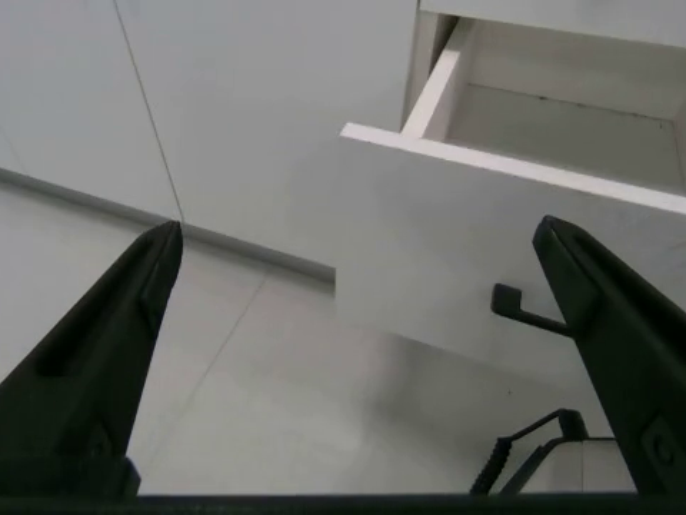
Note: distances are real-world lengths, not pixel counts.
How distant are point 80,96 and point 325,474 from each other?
68.1cm

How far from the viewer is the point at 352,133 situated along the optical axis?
32.6 cm

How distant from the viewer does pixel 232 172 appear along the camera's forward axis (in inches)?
28.01

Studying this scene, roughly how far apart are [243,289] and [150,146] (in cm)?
29.4

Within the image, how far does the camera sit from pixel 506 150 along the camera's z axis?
0.602 metres

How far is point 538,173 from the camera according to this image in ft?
0.987

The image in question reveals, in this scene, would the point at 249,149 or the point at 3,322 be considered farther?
the point at 3,322

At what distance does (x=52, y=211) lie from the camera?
38.73 inches

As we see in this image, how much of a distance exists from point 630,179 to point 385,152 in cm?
40.5

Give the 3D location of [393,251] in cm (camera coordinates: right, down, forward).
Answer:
(4.1, -0.5, 38.5)

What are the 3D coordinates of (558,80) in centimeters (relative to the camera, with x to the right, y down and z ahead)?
(29.9, -24.6, 66.0)

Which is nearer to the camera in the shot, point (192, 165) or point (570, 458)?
point (570, 458)

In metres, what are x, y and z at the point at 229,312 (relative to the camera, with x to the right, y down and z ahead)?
(-0.204, 0.100, 0.829)

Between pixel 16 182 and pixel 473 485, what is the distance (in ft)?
3.648

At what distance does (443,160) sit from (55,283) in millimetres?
831

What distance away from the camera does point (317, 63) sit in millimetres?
545

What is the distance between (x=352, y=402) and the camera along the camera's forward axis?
730 millimetres

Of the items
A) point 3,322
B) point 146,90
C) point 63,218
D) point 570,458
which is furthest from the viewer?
point 63,218

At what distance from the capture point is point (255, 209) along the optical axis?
751 mm

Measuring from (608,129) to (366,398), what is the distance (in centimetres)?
51.7

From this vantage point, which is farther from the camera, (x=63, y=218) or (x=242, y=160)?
(x=63, y=218)

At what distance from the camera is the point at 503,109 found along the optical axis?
2.165 ft

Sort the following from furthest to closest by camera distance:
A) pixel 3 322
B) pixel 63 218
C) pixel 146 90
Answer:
pixel 63 218 → pixel 3 322 → pixel 146 90
